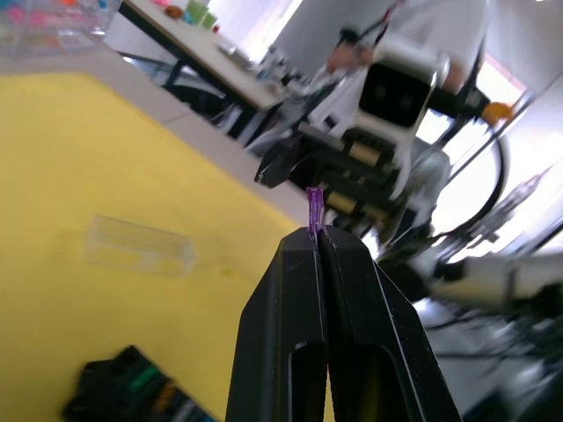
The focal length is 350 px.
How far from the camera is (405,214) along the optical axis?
0.235m

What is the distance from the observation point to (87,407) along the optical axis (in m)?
0.188

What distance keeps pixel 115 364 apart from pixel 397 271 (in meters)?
0.315

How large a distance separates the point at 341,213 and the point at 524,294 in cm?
24.2

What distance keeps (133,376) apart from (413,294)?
12.75 inches

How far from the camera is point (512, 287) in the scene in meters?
0.354

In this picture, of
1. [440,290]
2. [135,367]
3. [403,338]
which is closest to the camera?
[403,338]

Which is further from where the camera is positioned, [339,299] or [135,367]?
[135,367]

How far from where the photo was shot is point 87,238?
0.948ft

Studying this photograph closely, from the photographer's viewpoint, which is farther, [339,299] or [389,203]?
[389,203]

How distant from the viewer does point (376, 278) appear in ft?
0.225

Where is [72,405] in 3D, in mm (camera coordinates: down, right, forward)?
(111, -114, 188)

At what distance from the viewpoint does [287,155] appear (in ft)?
0.778

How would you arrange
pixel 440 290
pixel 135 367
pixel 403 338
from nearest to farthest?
pixel 403 338, pixel 135 367, pixel 440 290

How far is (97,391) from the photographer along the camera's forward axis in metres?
0.195

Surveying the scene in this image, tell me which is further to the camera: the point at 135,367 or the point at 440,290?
the point at 440,290

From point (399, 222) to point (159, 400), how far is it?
0.188 meters

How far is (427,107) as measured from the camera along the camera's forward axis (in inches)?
8.79

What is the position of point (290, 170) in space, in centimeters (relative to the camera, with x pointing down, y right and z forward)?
(-2.6, 0.8, 24.9)

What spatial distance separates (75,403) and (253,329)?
0.189 meters

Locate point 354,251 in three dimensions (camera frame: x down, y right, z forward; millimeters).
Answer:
(10, 17, 76)

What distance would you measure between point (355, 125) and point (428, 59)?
0.202ft

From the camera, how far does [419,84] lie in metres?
0.209
